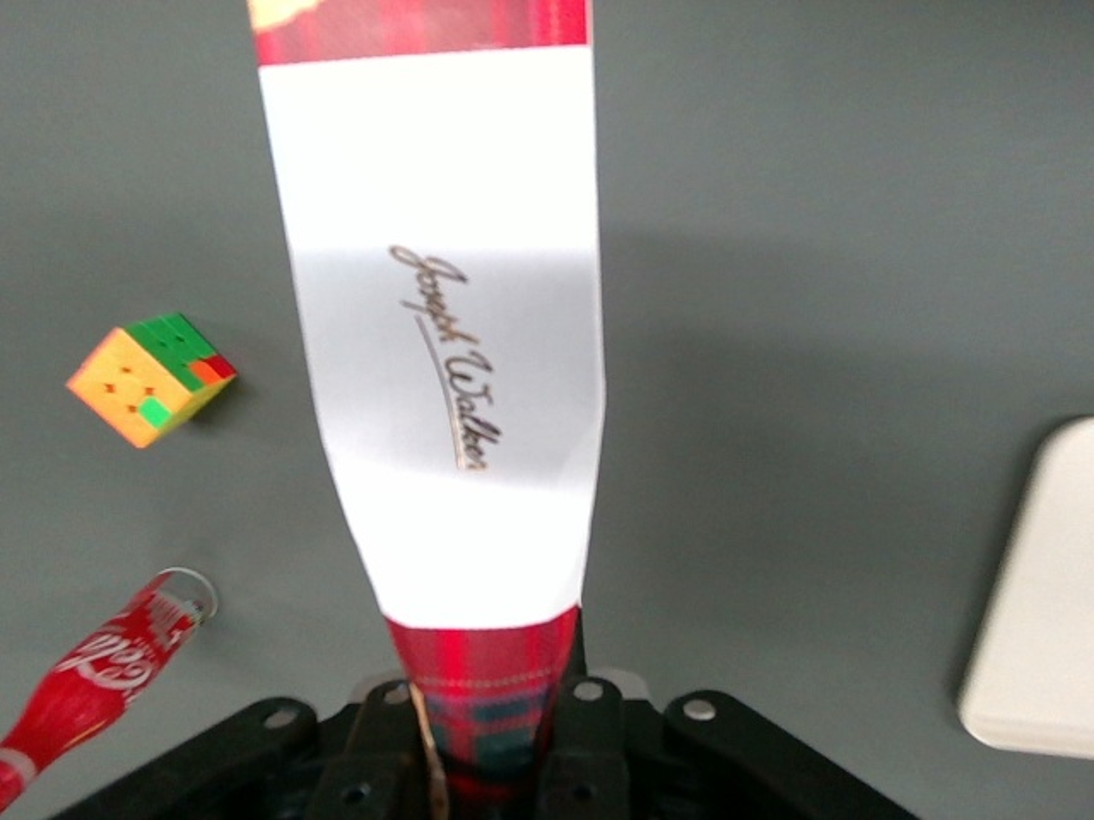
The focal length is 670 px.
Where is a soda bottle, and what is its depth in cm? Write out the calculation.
Position in the image: (96, 672)
Edge pixels: (67, 655), (121, 715)
Apparent size = sqrt((121 - 67)**2 + (715 - 655)**2) = 81 px
Actual size ~ 5.1 cm
Depth = focal length * actual size / apparent size = 670 * 5.1 / 81 = 42.2 cm
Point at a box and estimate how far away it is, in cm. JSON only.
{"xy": [448, 325], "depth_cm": 7.2}
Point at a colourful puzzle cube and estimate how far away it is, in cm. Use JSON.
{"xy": [151, 378], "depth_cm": 40.1}
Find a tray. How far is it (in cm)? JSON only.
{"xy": [1043, 615], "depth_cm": 47.2}
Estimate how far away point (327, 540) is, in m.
0.491
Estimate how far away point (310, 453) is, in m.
0.468
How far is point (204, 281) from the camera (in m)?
0.431
